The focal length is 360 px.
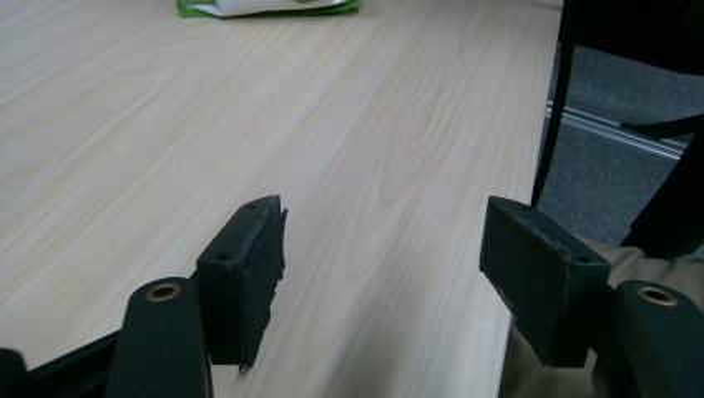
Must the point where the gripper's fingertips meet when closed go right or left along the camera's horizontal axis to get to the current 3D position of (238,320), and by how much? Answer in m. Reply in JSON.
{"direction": "left", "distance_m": 0.032}

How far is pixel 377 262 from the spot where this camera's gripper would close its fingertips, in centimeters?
5.5

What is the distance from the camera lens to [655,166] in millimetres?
1097

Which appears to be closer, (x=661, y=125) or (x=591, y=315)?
(x=591, y=315)

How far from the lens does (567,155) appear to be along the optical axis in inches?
43.20

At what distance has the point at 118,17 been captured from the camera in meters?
0.262

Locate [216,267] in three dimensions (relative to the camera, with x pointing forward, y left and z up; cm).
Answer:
(6.8, 2.6, -1.3)

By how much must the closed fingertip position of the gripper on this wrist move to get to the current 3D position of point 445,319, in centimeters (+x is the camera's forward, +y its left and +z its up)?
(3.7, -3.0, -4.3)

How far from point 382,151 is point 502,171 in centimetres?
6.8

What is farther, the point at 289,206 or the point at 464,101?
the point at 464,101

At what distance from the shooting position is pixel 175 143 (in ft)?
0.644

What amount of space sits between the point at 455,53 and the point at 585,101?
125.1 cm

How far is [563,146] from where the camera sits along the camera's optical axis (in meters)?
1.115

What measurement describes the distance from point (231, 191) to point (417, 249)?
3.78 inches

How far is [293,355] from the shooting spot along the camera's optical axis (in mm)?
138

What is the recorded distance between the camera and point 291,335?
14.3 centimetres

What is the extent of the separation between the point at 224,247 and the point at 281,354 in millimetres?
82

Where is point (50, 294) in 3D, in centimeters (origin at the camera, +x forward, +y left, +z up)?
(14.5, 12.2, -3.9)

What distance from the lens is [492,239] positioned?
9.7 cm

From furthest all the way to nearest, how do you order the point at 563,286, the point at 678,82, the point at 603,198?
the point at 678,82 → the point at 603,198 → the point at 563,286

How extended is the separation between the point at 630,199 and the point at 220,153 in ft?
3.898

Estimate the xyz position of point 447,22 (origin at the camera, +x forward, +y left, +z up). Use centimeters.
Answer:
(29.1, -7.7, 14.4)

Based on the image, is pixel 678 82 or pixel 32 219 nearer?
pixel 32 219

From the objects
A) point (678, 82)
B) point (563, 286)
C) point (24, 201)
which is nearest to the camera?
point (563, 286)

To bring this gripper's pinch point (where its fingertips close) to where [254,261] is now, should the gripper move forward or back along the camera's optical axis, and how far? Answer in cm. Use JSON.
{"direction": "back", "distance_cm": 3.9}

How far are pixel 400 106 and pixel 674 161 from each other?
4.340 ft

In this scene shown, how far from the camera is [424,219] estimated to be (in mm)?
179
